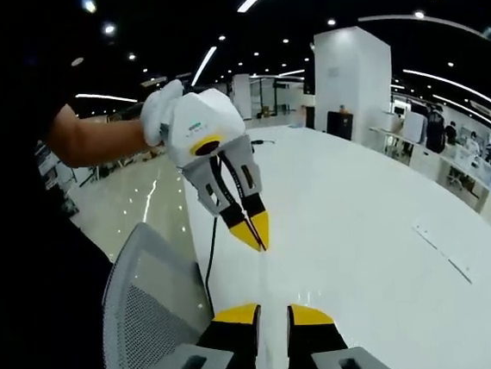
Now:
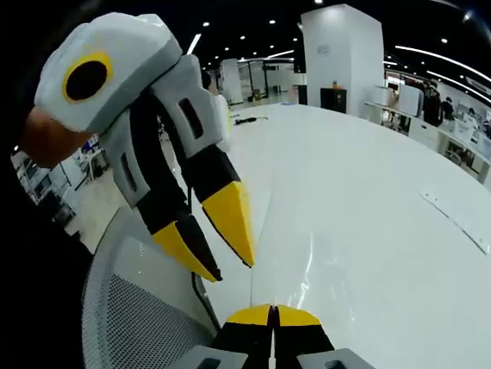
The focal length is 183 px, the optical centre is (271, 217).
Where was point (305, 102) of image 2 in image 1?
[312, 124]
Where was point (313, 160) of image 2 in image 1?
[315, 191]
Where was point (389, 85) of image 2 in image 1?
[395, 110]
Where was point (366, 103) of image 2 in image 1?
[371, 129]
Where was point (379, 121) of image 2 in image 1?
[383, 147]
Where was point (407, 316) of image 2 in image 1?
[385, 337]
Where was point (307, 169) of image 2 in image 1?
[308, 199]
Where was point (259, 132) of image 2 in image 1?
[269, 157]
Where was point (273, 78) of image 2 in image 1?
[283, 96]
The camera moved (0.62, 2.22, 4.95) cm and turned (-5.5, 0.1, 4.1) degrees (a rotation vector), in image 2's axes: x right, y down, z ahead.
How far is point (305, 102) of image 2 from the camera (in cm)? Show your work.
Same point in image 1: (312, 124)
Lens distortion: too large to triangulate
Depth ≈ 290.3 cm
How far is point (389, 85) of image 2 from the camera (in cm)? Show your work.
Same point in image 1: (395, 110)
Lens distortion: too large to triangulate
Depth ≈ 297.1 cm
